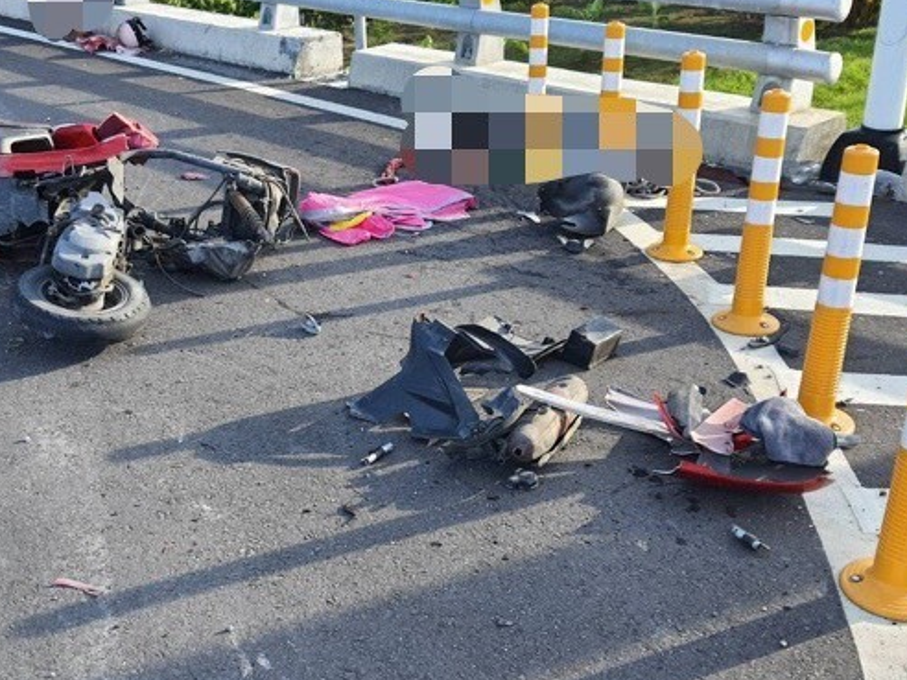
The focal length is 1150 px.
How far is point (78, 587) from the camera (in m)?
4.117
